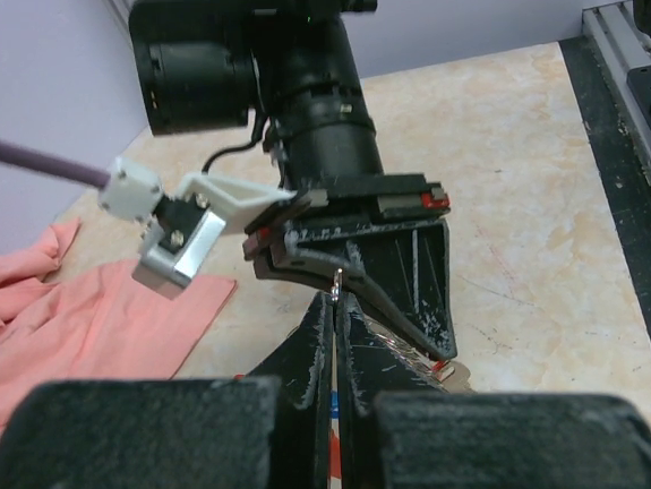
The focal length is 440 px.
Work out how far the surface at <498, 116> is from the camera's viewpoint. 0.503 metres
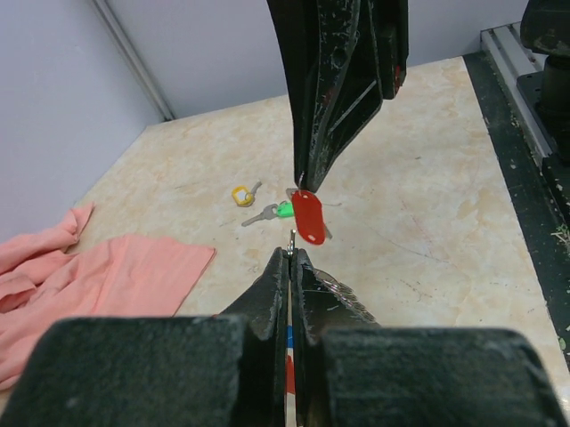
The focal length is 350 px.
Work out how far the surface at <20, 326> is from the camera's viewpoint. 0.384 metres
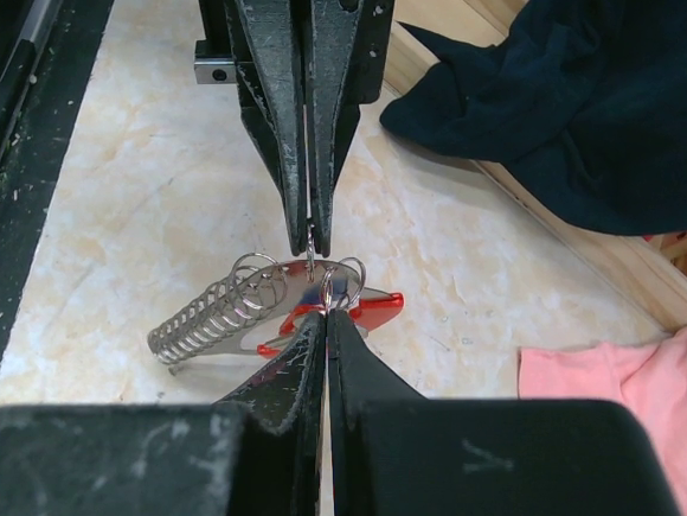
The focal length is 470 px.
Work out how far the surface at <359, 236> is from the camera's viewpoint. 0.377 metres
